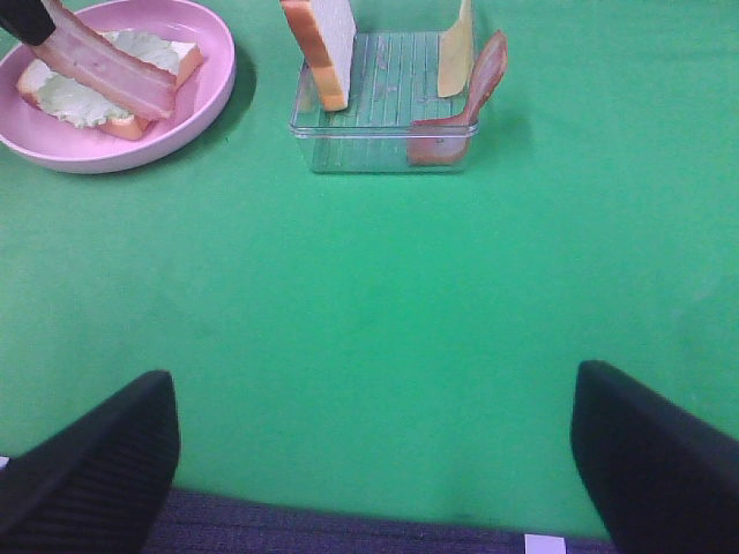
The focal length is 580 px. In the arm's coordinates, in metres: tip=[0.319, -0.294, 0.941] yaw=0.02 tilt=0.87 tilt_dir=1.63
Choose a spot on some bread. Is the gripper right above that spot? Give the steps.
Bread: pixel (321, 23)
Spot straight below the gripper: (376, 508)
Offset right in the picture ~ -0.037 m
Offset up in the picture ~ 0.319 m
Picture right, in the arm's axes = (cos(yaw), sin(yaw)) = (cos(0.02), sin(0.02)) = (1.000, 0.020)
Picture up, in the arm's axes = (-sin(yaw), cos(yaw)) = (-0.020, 1.000)
Move = offset right * picture right + offset up * picture up = -0.037 * (1.000, 0.020) + 0.319 * (-0.020, 1.000) = (-0.043, 0.318) m
Target = tip + move = (0.319, -0.294) + (-0.043, 0.318) = (0.276, 0.024) m
Length of the move = sqrt((-0.043)**2 + 0.318**2) = 0.321 m
Lined up (within 0.02 m)? 0.321 >= 0.02, so no
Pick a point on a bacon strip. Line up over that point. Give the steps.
Bacon strip: pixel (73, 51)
Spot straight below the gripper: (376, 508)
Offset right in the picture ~ -0.208 m
Offset up in the picture ~ 0.291 m
Picture right, in the arm's axes = (cos(yaw), sin(yaw)) = (cos(0.02), sin(0.02)) = (1.000, 0.020)
Picture up, in the arm's axes = (-sin(yaw), cos(yaw)) = (-0.020, 1.000)
Move = offset right * picture right + offset up * picture up = -0.208 * (1.000, 0.020) + 0.291 * (-0.020, 1.000) = (-0.214, 0.287) m
Target = tip + move = (0.319, -0.294) + (-0.214, 0.287) = (0.105, -0.007) m
Length of the move = sqrt((-0.214)**2 + 0.287**2) = 0.358 m
Lined up to begin with (within 0.02 m)? 0.358 >= 0.02, so no
